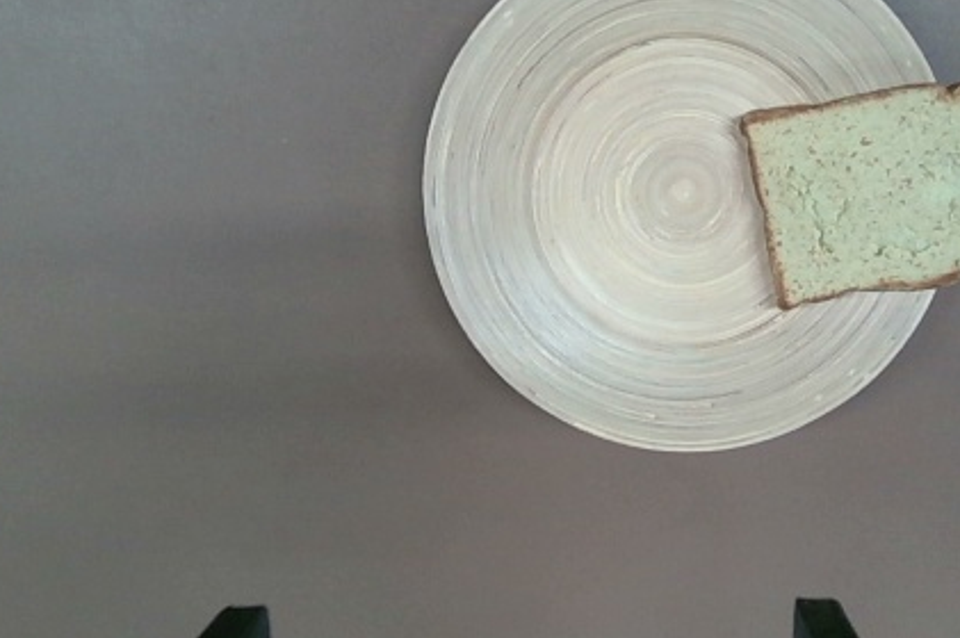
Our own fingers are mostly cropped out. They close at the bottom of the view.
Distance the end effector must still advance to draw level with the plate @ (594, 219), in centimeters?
The approach depth from the fingertips to the plate @ (594, 219) is about 38.1 cm.
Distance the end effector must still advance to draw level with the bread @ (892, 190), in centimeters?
The approach depth from the fingertips to the bread @ (892, 190) is about 32.3 cm.
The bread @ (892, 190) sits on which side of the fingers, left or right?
To center on the bread @ (892, 190), the arm must translate right.
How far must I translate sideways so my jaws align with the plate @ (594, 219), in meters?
To line the gripper up with the plate @ (594, 219), it needs to move 0.010 m right.
